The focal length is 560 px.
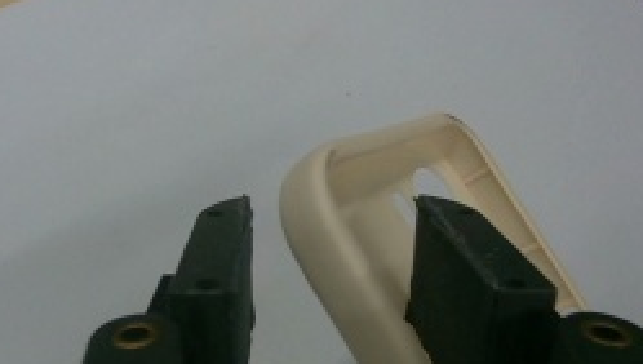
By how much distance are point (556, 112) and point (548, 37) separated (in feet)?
0.192

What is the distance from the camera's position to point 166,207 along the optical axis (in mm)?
243

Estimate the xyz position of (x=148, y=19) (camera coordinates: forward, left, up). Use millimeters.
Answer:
(299, 93, 87)

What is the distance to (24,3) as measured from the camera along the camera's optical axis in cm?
28.8

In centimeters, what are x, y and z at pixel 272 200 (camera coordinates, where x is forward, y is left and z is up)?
(25.6, 2.3, -0.8)

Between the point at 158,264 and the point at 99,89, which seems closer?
the point at 158,264

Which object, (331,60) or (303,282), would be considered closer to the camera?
(303,282)

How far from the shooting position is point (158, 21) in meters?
0.300

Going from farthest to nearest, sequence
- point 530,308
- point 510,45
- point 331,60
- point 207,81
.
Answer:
point 510,45, point 331,60, point 207,81, point 530,308

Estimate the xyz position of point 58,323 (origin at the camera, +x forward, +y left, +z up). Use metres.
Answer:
(0.207, 0.101, -0.055)

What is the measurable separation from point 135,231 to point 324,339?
9.1 cm

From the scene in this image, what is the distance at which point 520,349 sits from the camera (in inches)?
2.99

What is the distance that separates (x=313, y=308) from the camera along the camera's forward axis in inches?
9.14

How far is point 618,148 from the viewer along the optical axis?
31.0cm

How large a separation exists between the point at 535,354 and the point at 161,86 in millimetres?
240

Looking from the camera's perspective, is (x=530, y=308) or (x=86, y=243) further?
(x=86, y=243)

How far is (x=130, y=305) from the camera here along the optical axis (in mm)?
217

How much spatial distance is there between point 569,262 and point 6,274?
0.812 feet

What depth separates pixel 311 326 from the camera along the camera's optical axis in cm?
22.7

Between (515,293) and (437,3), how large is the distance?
0.304 m

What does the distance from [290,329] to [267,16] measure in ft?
0.587

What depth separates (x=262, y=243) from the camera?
24.3 centimetres

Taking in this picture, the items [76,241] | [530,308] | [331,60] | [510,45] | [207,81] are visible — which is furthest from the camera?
[510,45]
